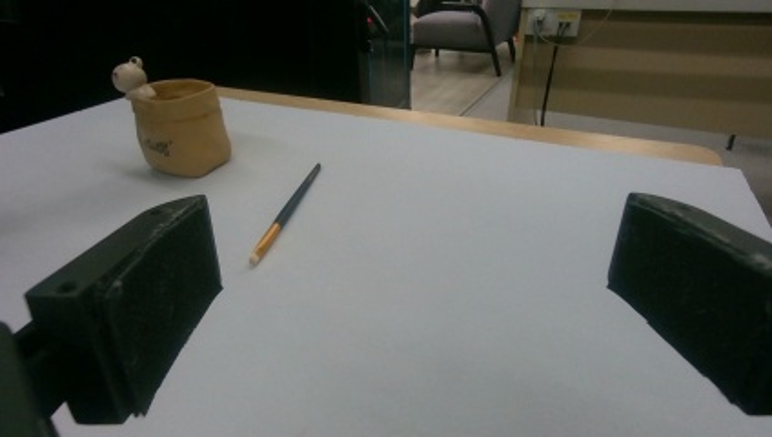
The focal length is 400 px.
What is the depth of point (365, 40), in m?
1.593
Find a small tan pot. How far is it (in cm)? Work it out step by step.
Location: (181, 124)
Edge pixels: (138, 139), (221, 118)
Apparent size = √((221 - 138)² + (139 - 118)²) = 86 px
Physical size ≈ 8.0 cm
Depth = focal length · physical size / apparent size = 400 · 8.0 / 86 = 37.2 cm
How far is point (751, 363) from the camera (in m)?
0.061
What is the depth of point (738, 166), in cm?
175.4
